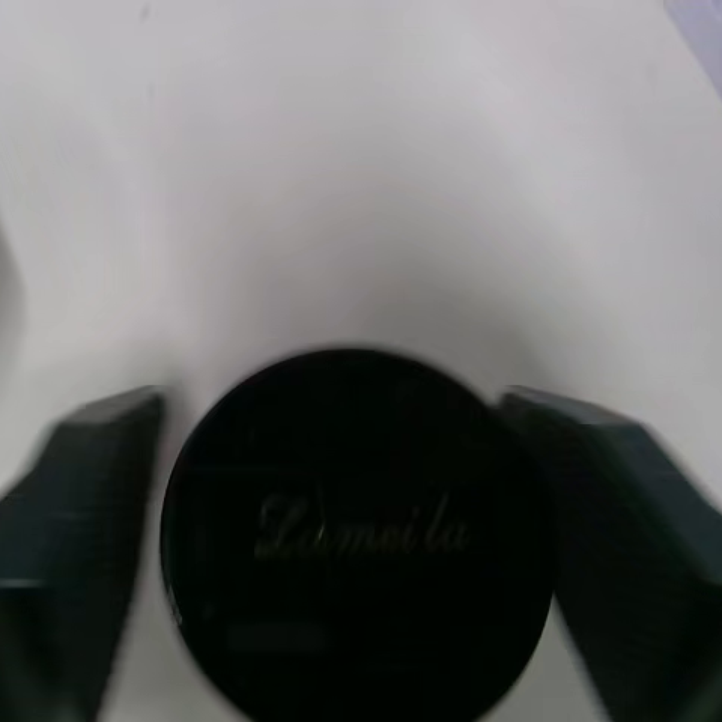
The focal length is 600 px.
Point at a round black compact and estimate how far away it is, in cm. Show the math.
Pixel: (357, 534)
Edges: (161, 535), (551, 535)
Size in the image = 551 − 161 = 390 px
True size ≈ 4.8 cm
Depth = focal length × true size ÷ size in the image = 600 × 4.8 ÷ 390 = 7.4 cm
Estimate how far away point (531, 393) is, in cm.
8.8
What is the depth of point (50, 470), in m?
0.066
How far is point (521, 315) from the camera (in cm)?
10.8
